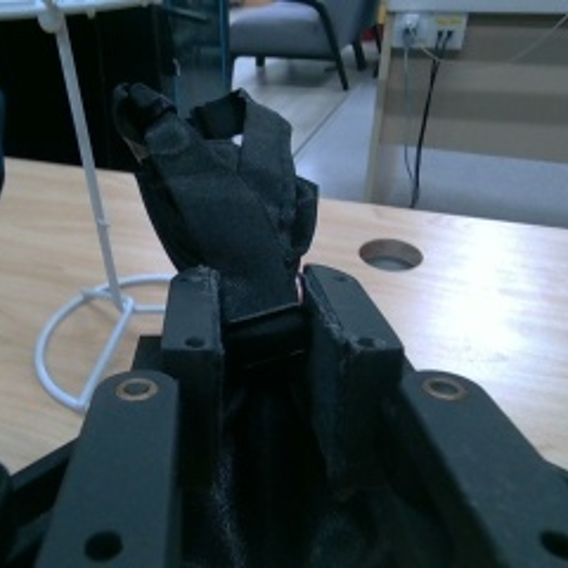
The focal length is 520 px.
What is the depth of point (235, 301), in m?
0.10
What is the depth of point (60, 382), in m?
0.31
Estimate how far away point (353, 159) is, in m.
2.13
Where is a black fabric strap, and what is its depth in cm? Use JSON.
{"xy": [221, 197], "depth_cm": 11.6}
